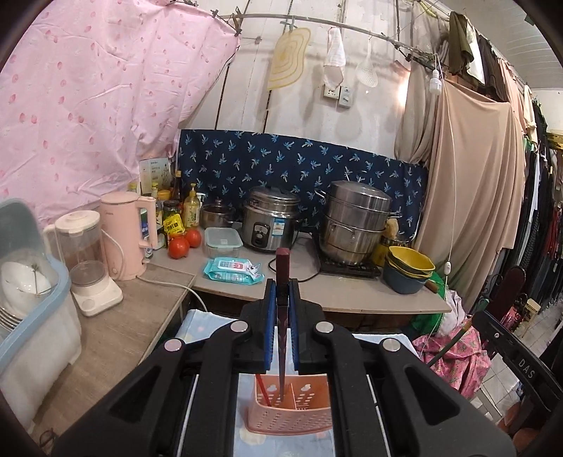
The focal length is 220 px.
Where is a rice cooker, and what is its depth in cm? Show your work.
Location: (270, 224)
Opposite edges: (243, 216), (300, 222)
Span in pixels = √((300 - 243)² + (222 - 216)²) = 57 px
Actual span ≈ 25.1 cm
Depth = focal length × actual span / span in pixels = 220 × 25.1 / 57 = 96.9 cm
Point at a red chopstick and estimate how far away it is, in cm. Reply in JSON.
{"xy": [259, 381], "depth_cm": 26.1}
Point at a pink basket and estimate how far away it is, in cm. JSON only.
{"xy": [303, 411], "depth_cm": 21.7}
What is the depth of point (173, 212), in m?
0.894
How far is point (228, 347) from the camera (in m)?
0.066
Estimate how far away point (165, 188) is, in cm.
103.3
